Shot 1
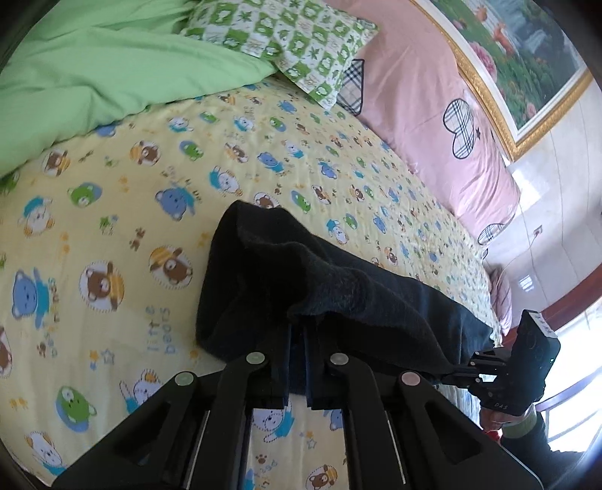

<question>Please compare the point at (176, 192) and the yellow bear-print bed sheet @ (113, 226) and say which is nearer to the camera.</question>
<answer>The yellow bear-print bed sheet @ (113, 226)</answer>
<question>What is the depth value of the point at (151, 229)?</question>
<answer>About 5.3 in</answer>
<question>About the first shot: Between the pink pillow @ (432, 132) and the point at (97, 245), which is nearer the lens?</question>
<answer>The point at (97, 245)</answer>
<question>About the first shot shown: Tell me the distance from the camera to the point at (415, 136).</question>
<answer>About 20.1 in</answer>
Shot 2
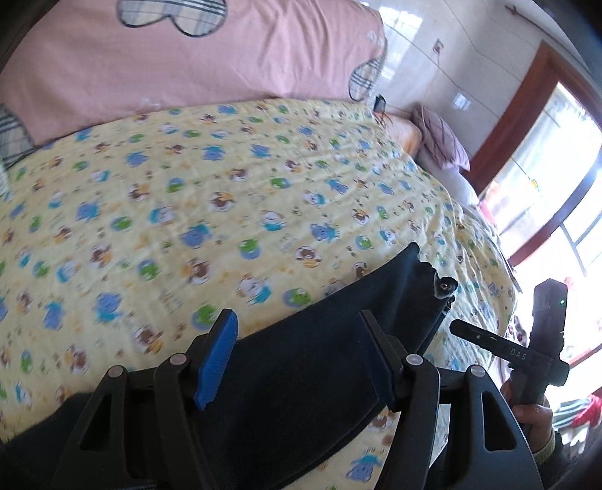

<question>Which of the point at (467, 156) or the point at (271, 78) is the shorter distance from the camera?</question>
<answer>The point at (271, 78)</answer>
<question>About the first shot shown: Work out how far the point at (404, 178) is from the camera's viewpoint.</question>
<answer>About 21.0 in</answer>
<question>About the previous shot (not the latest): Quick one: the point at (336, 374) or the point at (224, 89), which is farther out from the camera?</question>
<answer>The point at (224, 89)</answer>
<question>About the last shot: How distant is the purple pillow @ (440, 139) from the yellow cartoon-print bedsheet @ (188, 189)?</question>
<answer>About 55.0 in</answer>
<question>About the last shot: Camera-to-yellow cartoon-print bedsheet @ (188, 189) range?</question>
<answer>About 10.4 in</answer>
